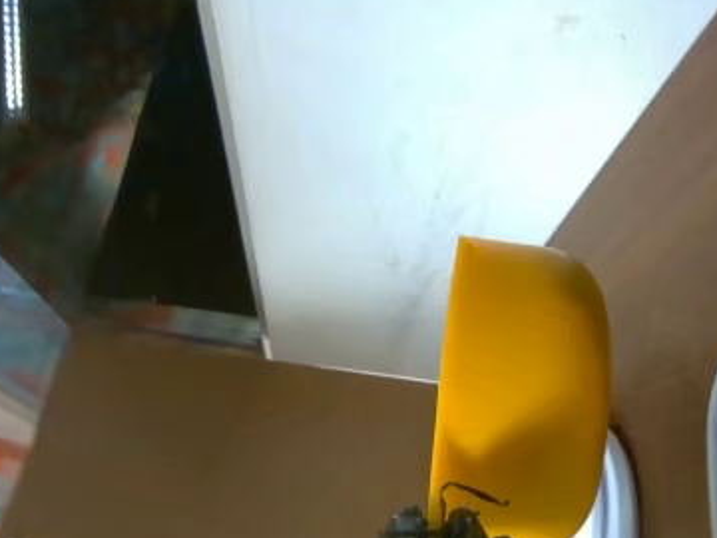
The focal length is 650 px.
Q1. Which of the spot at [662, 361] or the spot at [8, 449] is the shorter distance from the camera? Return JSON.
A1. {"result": "spot at [662, 361]"}

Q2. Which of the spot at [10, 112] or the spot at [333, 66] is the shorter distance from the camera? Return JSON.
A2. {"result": "spot at [333, 66]"}

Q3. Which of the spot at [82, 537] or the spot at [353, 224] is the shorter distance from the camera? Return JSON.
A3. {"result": "spot at [353, 224]"}

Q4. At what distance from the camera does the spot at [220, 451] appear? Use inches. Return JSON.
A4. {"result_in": 49.5}

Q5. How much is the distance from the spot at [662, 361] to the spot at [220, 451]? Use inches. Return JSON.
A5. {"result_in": 39.2}

